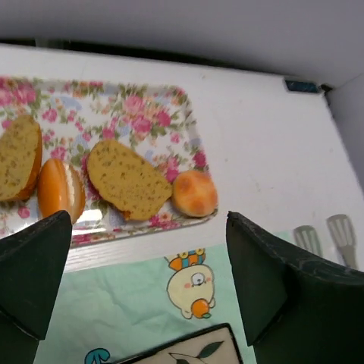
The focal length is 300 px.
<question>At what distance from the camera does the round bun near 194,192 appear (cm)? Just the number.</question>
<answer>38.8</answer>
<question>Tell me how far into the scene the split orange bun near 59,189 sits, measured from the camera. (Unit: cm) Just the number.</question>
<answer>29.7</answer>
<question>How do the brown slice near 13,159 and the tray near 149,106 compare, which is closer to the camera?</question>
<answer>brown slice</answer>
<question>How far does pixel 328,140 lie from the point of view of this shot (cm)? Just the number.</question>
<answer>64.4</answer>
